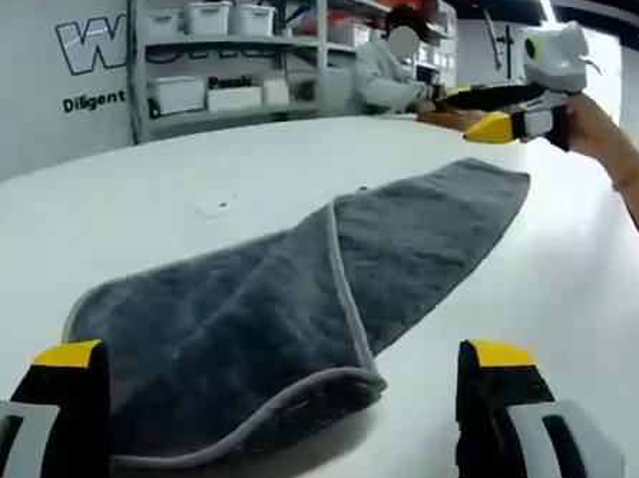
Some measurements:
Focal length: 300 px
Q1. Distance of the white desk near x=103, y=228 from camera < 20 centimetres?
A1. no

Q2. Which is nearer in depth, the pale hem near x=351, y=314 or the point at x=496, y=238?
A2. the pale hem near x=351, y=314

Q3. In the actual world, the pale hem near x=351, y=314 is how far from the white desk near x=103, y=228? Roughly is fine. Don't use digits.
A3. thirty-one centimetres

Q4. The point at x=354, y=17 closer than 400 centimetres to the lens?
A4. yes

Q5. please estimate depth for the point at x=176, y=69
Roughly is fine. Don't use digits.
A5. two hundred five centimetres

Q6. At what distance from the camera does the point at x=171, y=102 appear? Roughly is fine. Don't use digits.
A6. one hundred eighty-three centimetres

Q7. The point at x=171, y=102 from the point at x=496, y=238, distance? Roughly is fine. Don't use digits.
A7. two hundred twenty centimetres

